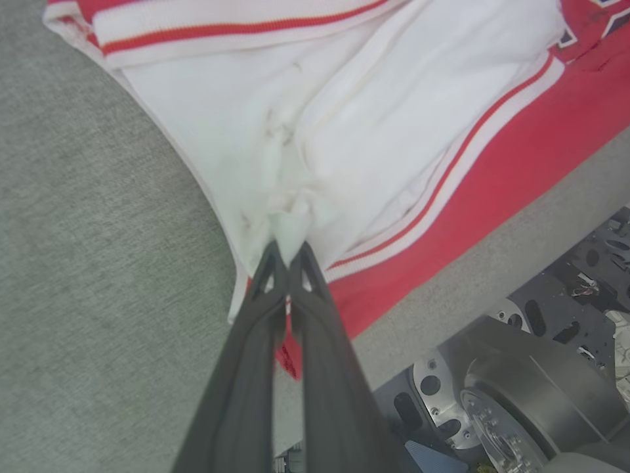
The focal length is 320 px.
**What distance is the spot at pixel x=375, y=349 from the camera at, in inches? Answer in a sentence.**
From the viewpoint of this photo, the spot at pixel x=375, y=349 is 7.1 in away.

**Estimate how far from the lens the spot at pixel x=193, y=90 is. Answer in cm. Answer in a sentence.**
In camera coordinates, the spot at pixel x=193, y=90 has a depth of 11.6 cm.

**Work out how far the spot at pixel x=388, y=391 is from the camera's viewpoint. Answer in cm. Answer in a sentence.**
In this image, the depth of the spot at pixel x=388, y=391 is roughly 42.8 cm.

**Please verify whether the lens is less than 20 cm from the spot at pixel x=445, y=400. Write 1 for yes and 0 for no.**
0

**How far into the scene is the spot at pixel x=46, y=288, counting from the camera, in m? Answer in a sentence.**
The estimated depth of the spot at pixel x=46, y=288 from the camera is 0.119 m.

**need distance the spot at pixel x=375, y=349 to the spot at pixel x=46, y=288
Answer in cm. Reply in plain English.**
Straight-line distance, the spot at pixel x=375, y=349 to the spot at pixel x=46, y=288: 15.6 cm.

